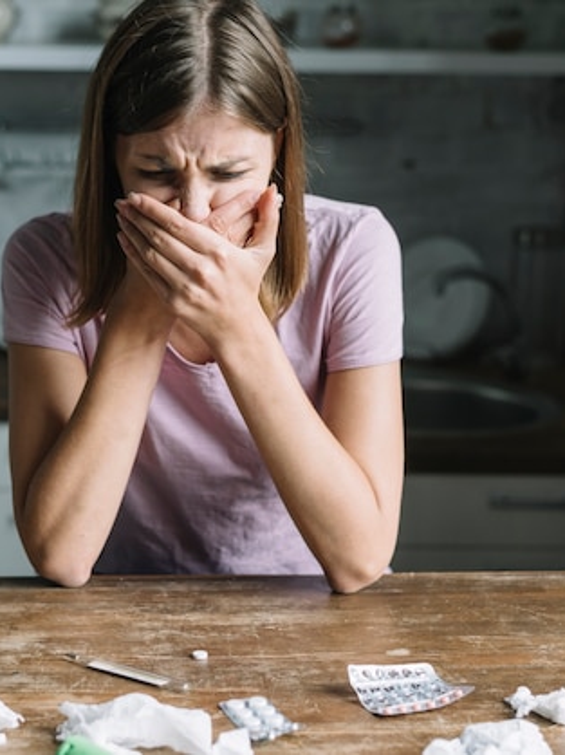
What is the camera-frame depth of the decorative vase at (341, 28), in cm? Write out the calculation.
Opposite edges: (341, 5), (341, 47)
Actual size across the view ≈ 9.4 cm
Size in the image = 47 - 5 = 42 px
Focal length ≈ 1460 px
Distance = focal length * actual size / size in the image = 1460 * 9.4 / 42 = 326.8 cm
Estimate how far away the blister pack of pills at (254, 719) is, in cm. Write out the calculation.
Opposite edges: (219, 705), (298, 728)
Actual size across the view ≈ 6.6 cm
Size in the image = sqrt((298 - 219)^2 + (728 - 705)^2) = 82 px
Distance = focal length * actual size / size in the image = 1460 * 6.6 / 82 = 117.5 cm
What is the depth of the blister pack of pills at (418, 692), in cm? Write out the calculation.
Opposite edges: (353, 691), (473, 687)
Actual size across the view ≈ 10.1 cm
Size in the image = sqrt((473 - 353)^2 + (691 - 687)^2) = 120 px
Distance = focal length * actual size / size in the image = 1460 * 10.1 / 120 = 122.9 cm
